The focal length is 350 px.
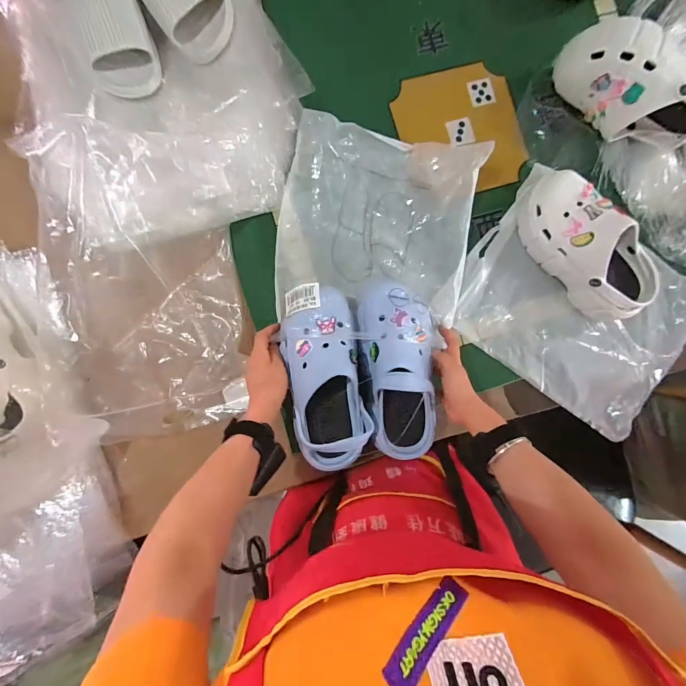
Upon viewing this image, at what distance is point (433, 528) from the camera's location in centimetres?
38.9

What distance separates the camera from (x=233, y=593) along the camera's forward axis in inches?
16.08

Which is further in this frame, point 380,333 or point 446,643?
point 380,333

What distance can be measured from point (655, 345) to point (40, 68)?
1087mm

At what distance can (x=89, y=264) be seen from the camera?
492 mm

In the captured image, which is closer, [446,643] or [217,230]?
[446,643]

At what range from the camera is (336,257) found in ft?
1.801

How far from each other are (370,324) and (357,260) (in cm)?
10.9

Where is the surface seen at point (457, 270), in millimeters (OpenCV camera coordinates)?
(191, -121, 587)

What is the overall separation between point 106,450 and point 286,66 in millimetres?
657

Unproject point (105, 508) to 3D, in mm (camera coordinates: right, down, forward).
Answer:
(-361, 252, 535)

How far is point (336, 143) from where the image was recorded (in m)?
0.565

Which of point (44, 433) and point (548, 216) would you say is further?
point (548, 216)

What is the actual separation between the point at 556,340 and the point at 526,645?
539 millimetres

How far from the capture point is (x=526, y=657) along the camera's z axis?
16.1 centimetres

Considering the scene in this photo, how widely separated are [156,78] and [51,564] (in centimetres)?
72.7

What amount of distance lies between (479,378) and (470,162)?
0.352m

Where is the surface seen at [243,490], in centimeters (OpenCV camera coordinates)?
(-10.7, 15.9, 38.0)

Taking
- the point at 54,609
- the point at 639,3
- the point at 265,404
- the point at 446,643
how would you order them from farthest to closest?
the point at 639,3
the point at 54,609
the point at 265,404
the point at 446,643

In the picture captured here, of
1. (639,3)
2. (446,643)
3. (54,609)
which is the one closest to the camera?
(446,643)

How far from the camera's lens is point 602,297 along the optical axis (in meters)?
0.557

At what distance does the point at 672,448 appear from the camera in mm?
748

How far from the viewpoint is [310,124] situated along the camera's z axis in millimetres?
574
